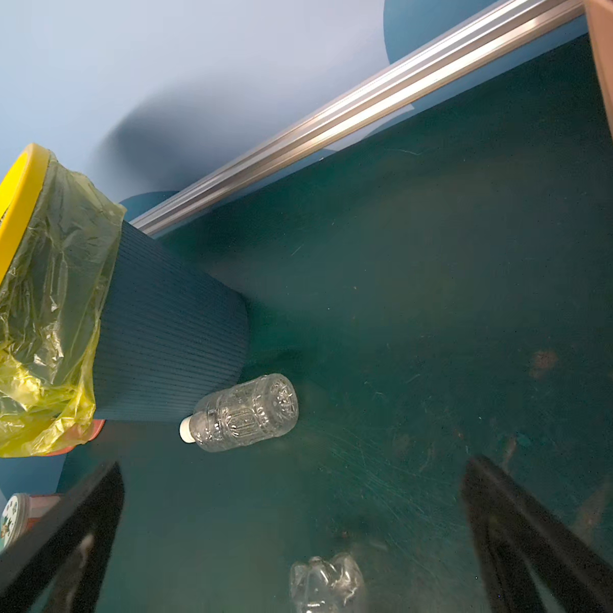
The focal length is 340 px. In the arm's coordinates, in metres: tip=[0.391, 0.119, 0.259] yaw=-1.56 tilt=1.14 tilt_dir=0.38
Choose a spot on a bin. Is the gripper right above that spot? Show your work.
Bin: pixel (170, 354)
Going straight down, the gripper lands at: (480, 490)
Gap right in the image ≈ -0.256 m
Gap up in the image ≈ 0.129 m
Image right, in the arm's axes = (cos(yaw), sin(yaw)) = (cos(-1.56), sin(-1.56)) = (0.011, -1.000)
Image up, in the arm's axes = (-sin(yaw), cos(yaw)) = (1.000, 0.011)
Move = gap right × image right + gap up × image up = -0.256 × (0.011, -1.000) + 0.129 × (1.000, 0.011) = (0.126, 0.257) m
Target = tip + move = (0.391, 0.119) + (0.126, 0.257) = (0.517, 0.376) m
Distance to move = √(0.126² + 0.257²) = 0.286 m
Lined up (within 0.02 m)? 0.286 ≥ 0.02, so no
